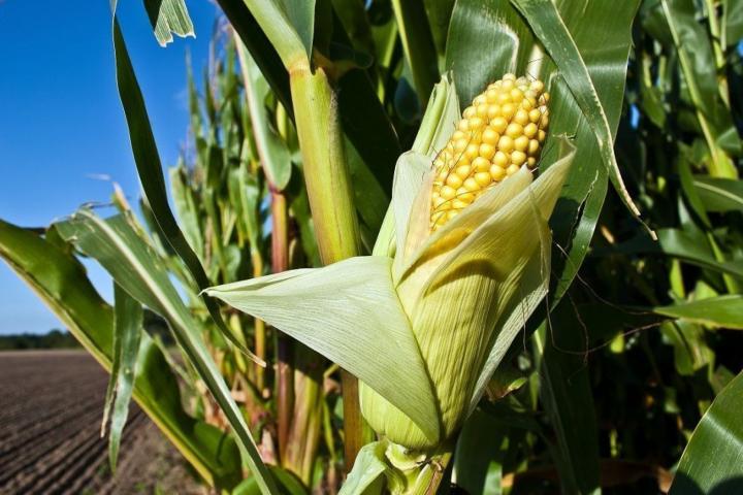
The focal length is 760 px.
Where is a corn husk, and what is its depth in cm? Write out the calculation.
Pixel: (424, 292)
Endpoints: (350, 369), (567, 146)
Size in the image = √((567 − 350)² + (369 − 146)²) = 311 px
Physical size ≈ 15.4 cm
Distance = focal length × physical size ÷ size in the image = 760 × 15.4 ÷ 311 = 37.6 cm
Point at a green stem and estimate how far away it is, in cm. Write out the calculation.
Pixel: (329, 199)
Endpoints: (304, 60), (351, 465)
Size in the image = √((351 − 304)² + (465 − 60)²) = 408 px
Physical size ≈ 22.4 cm
Distance = focal length × physical size ÷ size in the image = 760 × 22.4 ÷ 408 = 41.7 cm
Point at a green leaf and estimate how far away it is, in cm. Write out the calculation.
Pixel: (157, 175)
Endpoints: (114, 18), (256, 361)
Size in the image = √((256 − 114)² + (361 − 18)²) = 371 px
Physical size ≈ 21.0 cm
Distance = focal length × physical size ÷ size in the image = 760 × 21.0 ÷ 371 = 43.0 cm
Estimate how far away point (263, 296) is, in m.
0.382
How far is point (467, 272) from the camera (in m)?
0.371
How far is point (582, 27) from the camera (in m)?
0.470
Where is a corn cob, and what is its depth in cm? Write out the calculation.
Pixel: (490, 144)
Endpoints: (430, 227), (540, 80)
Size in the image = √((540 − 430)² + (227 − 80)²) = 184 px
Physical size ≈ 9.2 cm
Distance = focal length × physical size ÷ size in the image = 760 × 9.2 ÷ 184 = 38.0 cm
